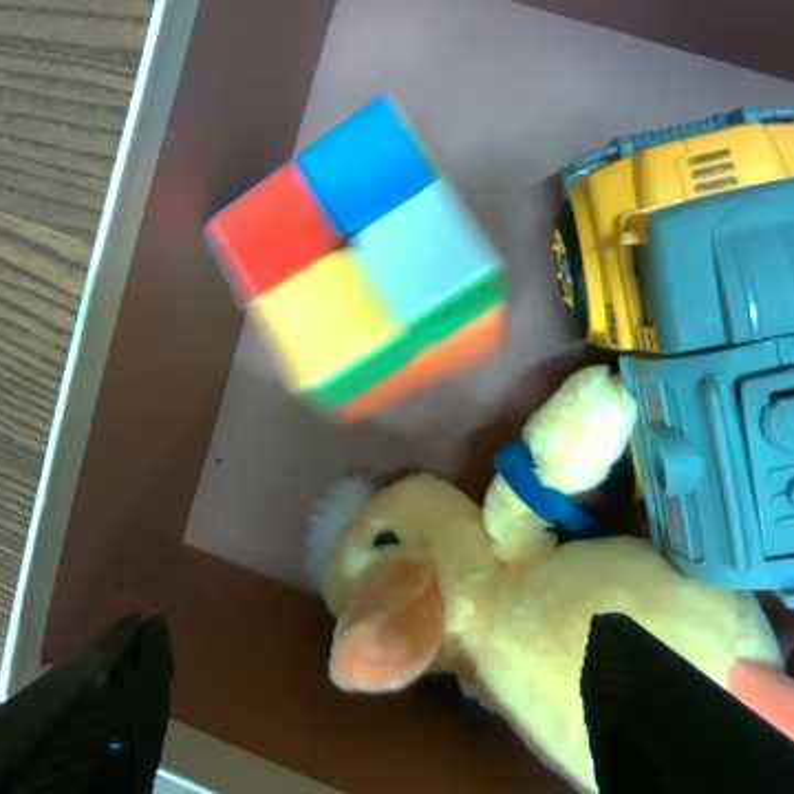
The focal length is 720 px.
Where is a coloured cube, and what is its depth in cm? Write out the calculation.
Position in the image: (353, 250)
Edge pixels: (267, 341), (463, 205)
Apparent size = sqrt((463 - 267)**2 + (341 - 205)**2) = 239 px
Physical size ~ 5.2 cm
Distance = focal length * physical size / apparent size = 720 * 5.2 / 239 = 15.7 cm
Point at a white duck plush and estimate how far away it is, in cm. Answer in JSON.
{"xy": [455, 592], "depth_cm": 16.9}
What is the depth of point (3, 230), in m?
0.23
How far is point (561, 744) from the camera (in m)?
0.15
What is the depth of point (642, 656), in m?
0.08
